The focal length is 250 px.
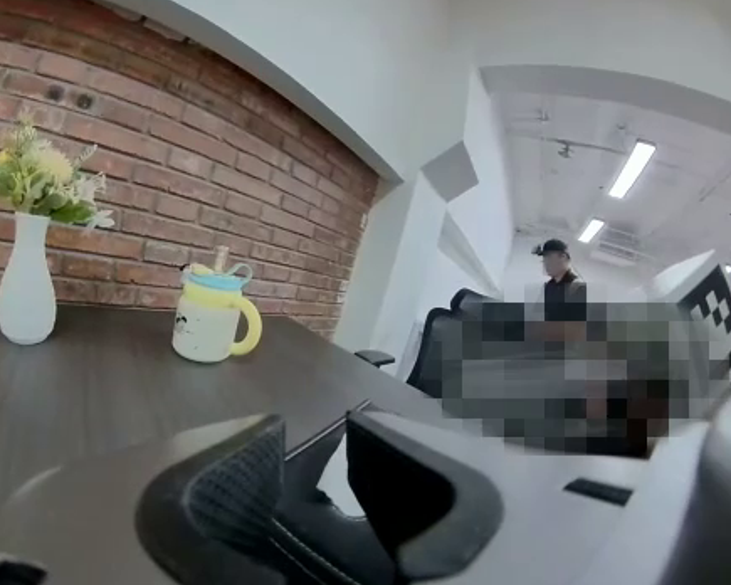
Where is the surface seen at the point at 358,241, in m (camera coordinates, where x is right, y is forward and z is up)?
(-0.028, 1.148, 0.235)

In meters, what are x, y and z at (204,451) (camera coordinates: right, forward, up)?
(-0.048, 0.060, -0.050)

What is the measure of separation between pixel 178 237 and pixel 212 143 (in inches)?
10.24

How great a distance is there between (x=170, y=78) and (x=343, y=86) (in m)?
0.482

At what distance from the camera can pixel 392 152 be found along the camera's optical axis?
3.090 feet

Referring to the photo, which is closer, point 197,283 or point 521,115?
point 197,283

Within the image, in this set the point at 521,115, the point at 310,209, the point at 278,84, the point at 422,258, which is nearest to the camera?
the point at 278,84

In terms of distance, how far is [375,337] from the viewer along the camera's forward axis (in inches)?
43.91

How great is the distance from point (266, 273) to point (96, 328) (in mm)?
517

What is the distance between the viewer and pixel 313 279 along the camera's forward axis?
3.191ft

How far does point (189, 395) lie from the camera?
0.291 metres

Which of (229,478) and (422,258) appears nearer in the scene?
(229,478)

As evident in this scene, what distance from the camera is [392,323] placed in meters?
1.209

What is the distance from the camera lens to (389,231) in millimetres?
1091

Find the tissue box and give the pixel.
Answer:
(321, 560)

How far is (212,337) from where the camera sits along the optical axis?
0.386 m

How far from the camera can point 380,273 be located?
43.20 inches

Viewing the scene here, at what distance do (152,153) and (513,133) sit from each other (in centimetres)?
378.3
